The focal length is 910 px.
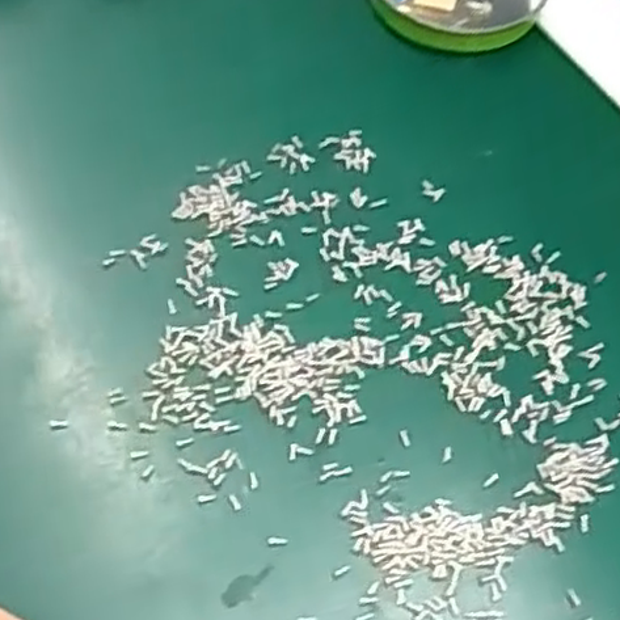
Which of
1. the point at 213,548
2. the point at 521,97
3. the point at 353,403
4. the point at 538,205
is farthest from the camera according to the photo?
the point at 521,97

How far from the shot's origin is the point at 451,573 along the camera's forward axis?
0.742 feet

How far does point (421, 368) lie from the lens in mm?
261

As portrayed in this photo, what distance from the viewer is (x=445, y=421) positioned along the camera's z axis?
25.2 centimetres

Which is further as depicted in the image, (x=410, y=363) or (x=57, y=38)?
(x=57, y=38)

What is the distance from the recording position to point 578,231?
294mm

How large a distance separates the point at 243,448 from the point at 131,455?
30 millimetres

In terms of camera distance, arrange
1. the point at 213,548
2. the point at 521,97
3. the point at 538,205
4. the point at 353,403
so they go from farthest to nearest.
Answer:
the point at 521,97 > the point at 538,205 > the point at 353,403 > the point at 213,548

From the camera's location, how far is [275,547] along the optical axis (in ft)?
0.747

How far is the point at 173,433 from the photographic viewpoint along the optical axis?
0.244 m

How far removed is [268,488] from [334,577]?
3.0 centimetres

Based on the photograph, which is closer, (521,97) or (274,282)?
(274,282)

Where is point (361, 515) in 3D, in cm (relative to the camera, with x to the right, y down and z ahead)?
(1.3, 5.4, 23.3)

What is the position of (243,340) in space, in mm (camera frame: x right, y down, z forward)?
(-19, 9, 261)

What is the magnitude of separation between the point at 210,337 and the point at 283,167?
0.070 m

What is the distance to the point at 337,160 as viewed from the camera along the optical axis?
305 mm

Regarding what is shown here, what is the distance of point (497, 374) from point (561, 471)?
0.109 ft

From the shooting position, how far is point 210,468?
0.239m

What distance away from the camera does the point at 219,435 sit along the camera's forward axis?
24.5cm

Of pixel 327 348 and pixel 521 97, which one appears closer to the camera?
pixel 327 348

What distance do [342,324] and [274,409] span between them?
3.5 centimetres

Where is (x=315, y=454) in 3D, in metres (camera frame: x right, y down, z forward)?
(0.001, 0.039, 0.242)
